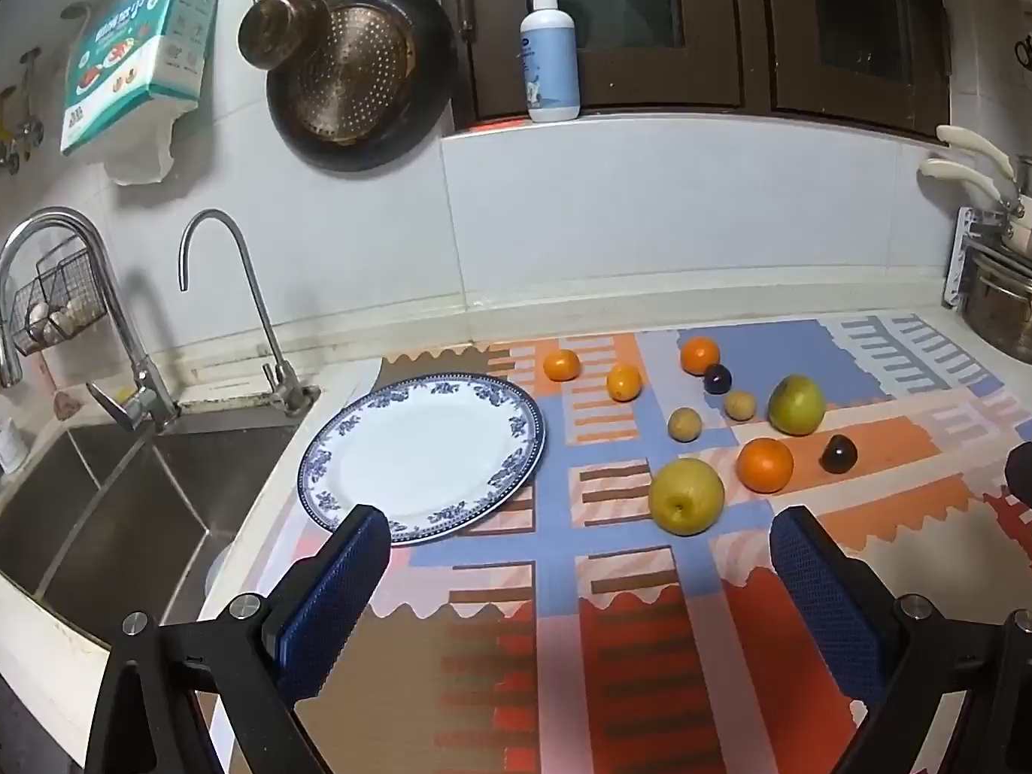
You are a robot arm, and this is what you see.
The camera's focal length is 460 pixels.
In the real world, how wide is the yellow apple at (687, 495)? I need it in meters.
About 0.049m
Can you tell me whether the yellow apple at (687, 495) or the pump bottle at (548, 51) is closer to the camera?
The yellow apple
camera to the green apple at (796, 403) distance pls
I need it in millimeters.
About 335mm
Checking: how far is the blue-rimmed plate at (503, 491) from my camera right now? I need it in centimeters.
About 31.3cm
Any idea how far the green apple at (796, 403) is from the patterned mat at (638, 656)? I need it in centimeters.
About 22.5cm
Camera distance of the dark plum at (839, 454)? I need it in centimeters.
About 30.2cm
